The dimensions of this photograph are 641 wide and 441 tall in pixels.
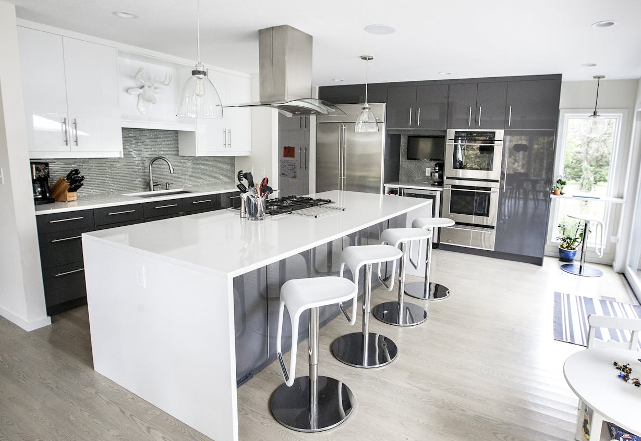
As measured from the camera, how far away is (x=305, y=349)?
2.93m

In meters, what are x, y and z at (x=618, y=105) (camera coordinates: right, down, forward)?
(3.75, -1.45, 5.08)

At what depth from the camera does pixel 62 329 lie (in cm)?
310

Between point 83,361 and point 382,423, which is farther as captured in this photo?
point 83,361

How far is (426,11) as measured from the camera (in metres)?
2.72

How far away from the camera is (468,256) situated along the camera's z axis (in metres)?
5.55

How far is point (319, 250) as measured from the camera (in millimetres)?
3067

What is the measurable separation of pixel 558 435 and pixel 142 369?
88.7 inches

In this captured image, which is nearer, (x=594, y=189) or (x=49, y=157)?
(x=49, y=157)

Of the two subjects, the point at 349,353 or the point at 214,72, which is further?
the point at 214,72

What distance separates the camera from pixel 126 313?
2.24 meters

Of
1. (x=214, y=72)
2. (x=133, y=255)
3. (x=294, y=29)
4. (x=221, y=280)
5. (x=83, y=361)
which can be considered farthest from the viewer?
(x=214, y=72)

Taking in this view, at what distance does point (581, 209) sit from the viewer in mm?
5533

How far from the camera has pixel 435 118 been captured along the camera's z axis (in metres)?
5.62

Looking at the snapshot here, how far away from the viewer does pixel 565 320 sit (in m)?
3.51

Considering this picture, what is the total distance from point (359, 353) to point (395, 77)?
13.1 feet

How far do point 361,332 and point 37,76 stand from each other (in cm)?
333

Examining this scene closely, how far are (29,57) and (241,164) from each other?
110 inches

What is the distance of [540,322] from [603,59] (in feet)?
8.75

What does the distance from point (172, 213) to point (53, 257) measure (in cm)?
120

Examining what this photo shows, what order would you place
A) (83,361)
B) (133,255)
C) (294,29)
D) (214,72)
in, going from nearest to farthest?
(133,255) → (83,361) → (294,29) → (214,72)

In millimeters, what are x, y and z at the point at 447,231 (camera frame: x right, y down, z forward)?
(1799, 152, 5709)

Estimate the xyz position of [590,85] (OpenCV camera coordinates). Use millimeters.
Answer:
(3469, -1735, 5191)
